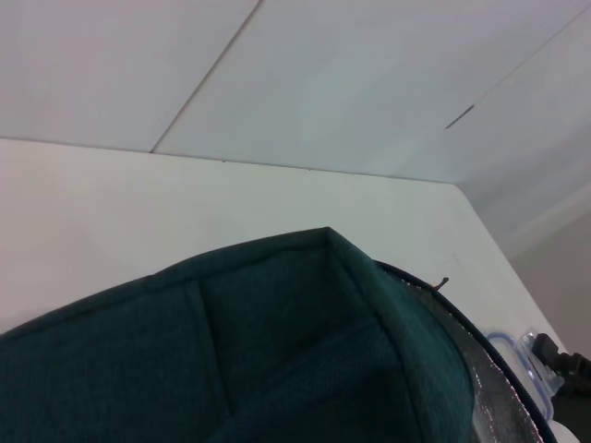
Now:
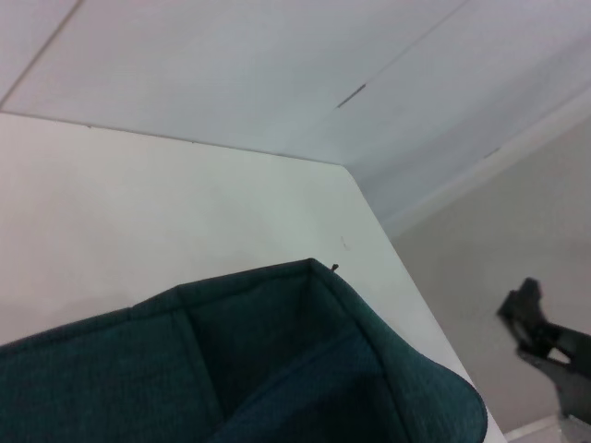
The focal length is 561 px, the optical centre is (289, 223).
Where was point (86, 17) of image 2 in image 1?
[223, 71]
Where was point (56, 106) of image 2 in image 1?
[198, 145]
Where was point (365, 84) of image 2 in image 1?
[472, 105]
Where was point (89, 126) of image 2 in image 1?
[222, 161]
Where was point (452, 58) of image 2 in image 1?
[563, 73]
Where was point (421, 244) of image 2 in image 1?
[544, 263]
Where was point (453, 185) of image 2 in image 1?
[576, 200]
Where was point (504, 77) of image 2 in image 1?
out of view
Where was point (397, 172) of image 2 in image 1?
[512, 188]
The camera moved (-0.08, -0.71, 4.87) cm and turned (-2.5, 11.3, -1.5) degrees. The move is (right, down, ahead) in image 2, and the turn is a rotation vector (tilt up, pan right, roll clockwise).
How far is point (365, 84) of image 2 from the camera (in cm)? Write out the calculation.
In image 1: (472, 105)
Lens distortion: small
With the camera's turn undone = (472, 105) rotated by (2.5, -11.3, 1.5) degrees = (360, 88)
Parallax in x = 360 - 365 = -5 px, too small to triangulate
Estimated depth ≈ 66.5 cm
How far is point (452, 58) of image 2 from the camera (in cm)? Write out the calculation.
In image 1: (563, 73)
Lens distortion: small
With the camera's turn undone = (563, 73) rotated by (2.5, -11.3, 1.5) degrees = (443, 64)
Parallax in x = 443 - 452 = -9 px, too small to triangulate
Estimated depth ≈ 70.6 cm
